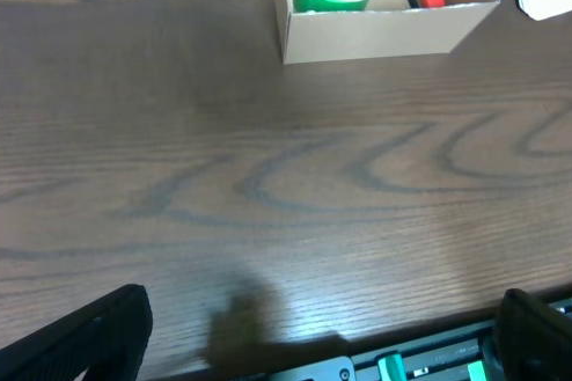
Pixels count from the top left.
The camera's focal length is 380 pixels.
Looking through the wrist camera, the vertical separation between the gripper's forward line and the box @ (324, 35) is 35 millimetres up.
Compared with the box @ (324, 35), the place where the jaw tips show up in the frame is lower.
